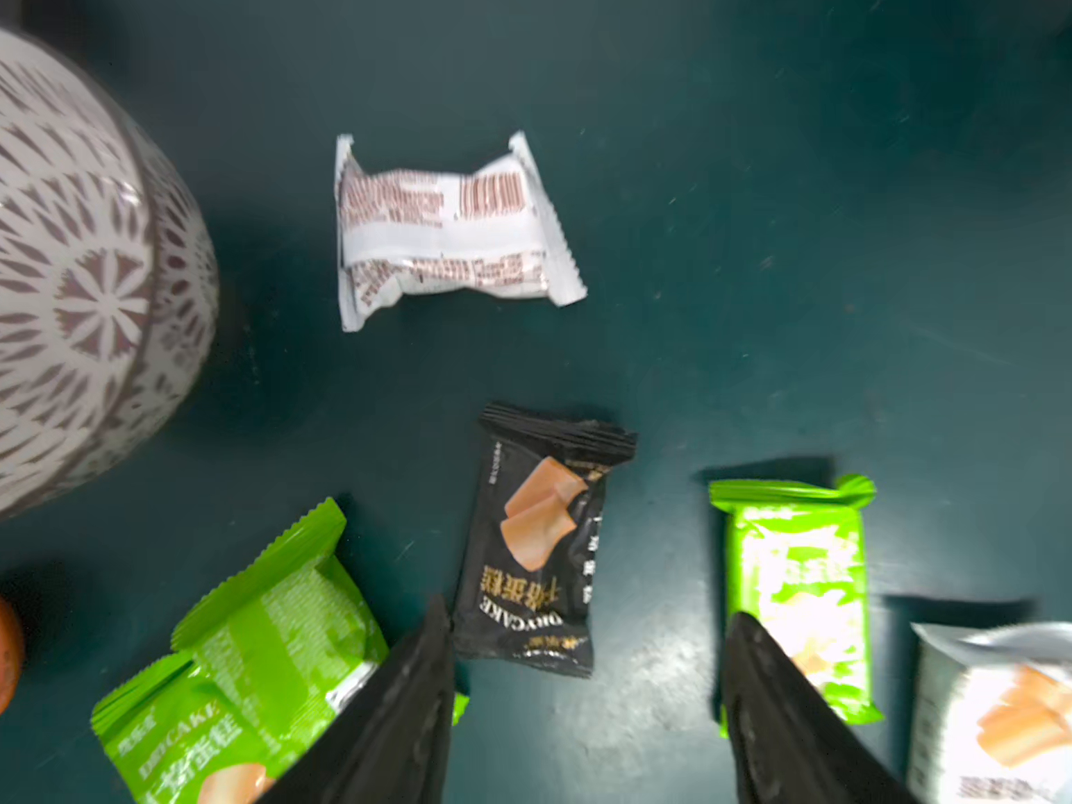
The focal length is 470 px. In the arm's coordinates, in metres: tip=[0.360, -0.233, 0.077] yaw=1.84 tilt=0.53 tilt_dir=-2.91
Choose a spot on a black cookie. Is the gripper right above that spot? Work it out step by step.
Black cookie: pixel (541, 541)
Where the gripper would land: (588, 549)
Gap right in the image: about -0.014 m
Gap up in the image: about 0.004 m
Image right, in the arm's axes = (cos(yaw), sin(yaw)) = (cos(1.84), sin(1.84)) = (-0.266, 0.964)
Image up, in the arm's axes = (-sin(yaw), cos(yaw)) = (-0.964, -0.266)
Move = gap right * image right + gap up * image up = -0.014 * (-0.266, 0.964) + 0.004 * (-0.964, -0.266) = (0.000, -0.015) m
Target = tip + move = (0.360, -0.233) + (0.000, -0.015) = (0.360, -0.248) m
Distance to move = sqrt(0.000^2 + (-0.015)^2) = 0.015 m
Lined up (within 0.02 m)? 0.015 < 0.02, so yes
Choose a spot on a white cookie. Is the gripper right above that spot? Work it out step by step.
White cookie: pixel (444, 230)
Where the gripper would land: (588, 549)
Gap right in the image: about -0.043 m
Gap up in the image: about 0.095 m
Image right, in the arm's axes = (cos(yaw), sin(yaw)) = (cos(1.84), sin(1.84)) = (-0.266, 0.964)
Image up, in the arm's axes = (-sin(yaw), cos(yaw)) = (-0.964, -0.266)
Move = gap right * image right + gap up * image up = -0.043 * (-0.266, 0.964) + 0.095 * (-0.964, -0.266) = (-0.080, -0.067) m
Target = tip + move = (0.360, -0.233) + (-0.080, -0.067) = (0.280, -0.300) m
Distance to move = sqrt((-0.080)^2 + (-0.067)^2) = 0.104 m
Lined up (within 0.02 m)? 0.104 >= 0.02, so no
